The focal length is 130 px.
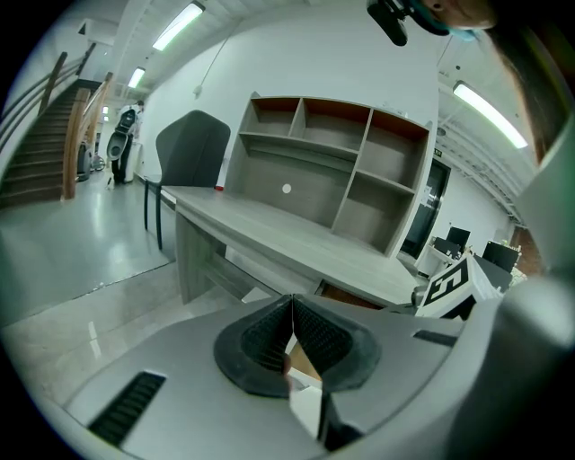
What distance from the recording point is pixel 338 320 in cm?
6.4

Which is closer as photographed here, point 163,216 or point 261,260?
point 261,260

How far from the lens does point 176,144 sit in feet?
1.505

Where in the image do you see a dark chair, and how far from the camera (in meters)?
(188,147), 0.518 meters

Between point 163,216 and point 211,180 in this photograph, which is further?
point 163,216

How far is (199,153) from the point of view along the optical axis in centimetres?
58.5

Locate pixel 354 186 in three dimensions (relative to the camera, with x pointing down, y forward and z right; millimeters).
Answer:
(-197, 576, 303)

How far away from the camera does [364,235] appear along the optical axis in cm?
59.5

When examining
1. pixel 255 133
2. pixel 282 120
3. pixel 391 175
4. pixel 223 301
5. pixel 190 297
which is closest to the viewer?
pixel 391 175

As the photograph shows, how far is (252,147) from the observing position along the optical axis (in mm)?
725

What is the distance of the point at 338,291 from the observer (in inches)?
14.01

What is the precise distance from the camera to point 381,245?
564mm

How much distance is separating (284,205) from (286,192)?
0.225 feet

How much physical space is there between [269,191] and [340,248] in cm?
52.1

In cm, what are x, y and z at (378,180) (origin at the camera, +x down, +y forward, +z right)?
(-18.6, 44.5, 34.2)

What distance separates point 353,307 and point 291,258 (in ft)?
0.616

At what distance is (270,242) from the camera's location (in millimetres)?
298

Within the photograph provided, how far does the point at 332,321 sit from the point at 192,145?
0.831m
